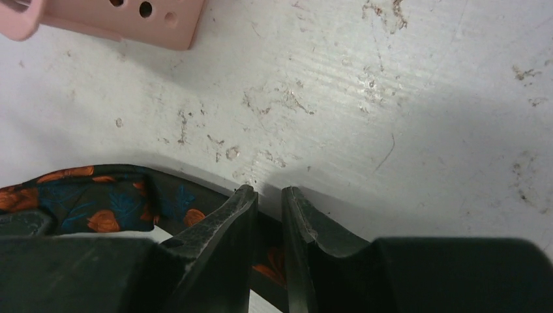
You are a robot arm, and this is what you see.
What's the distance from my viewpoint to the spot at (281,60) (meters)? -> 0.147
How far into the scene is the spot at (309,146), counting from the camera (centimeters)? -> 14.5
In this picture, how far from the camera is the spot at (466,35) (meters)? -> 0.112
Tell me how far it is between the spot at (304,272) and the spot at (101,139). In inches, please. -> 8.0
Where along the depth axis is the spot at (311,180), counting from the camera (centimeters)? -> 14.7
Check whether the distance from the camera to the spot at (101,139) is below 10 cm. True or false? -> False.
